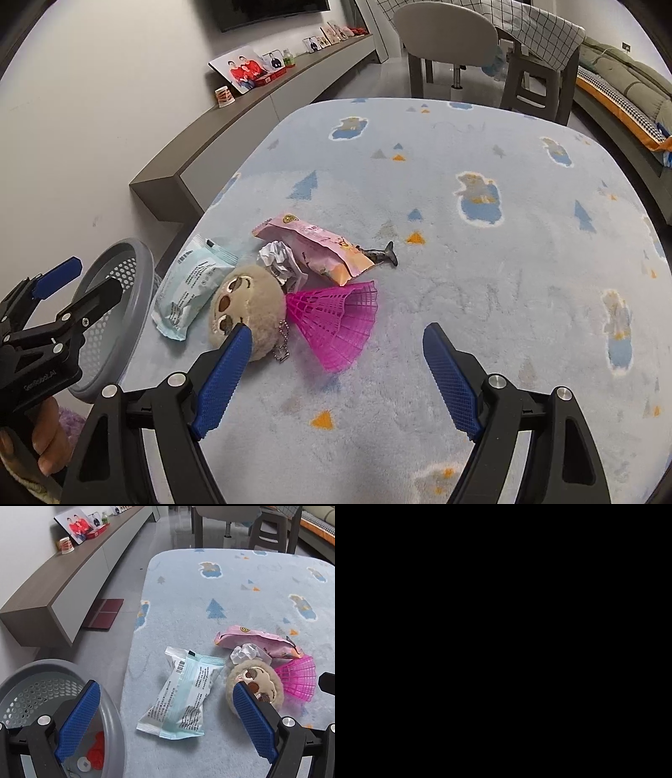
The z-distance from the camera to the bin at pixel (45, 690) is 280 mm.
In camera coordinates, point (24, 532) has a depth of 585 mm.
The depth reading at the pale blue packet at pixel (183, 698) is 188 mm.
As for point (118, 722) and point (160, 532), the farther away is point (160, 532).
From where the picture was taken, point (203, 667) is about 212 mm away.
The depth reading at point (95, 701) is 106 mm.
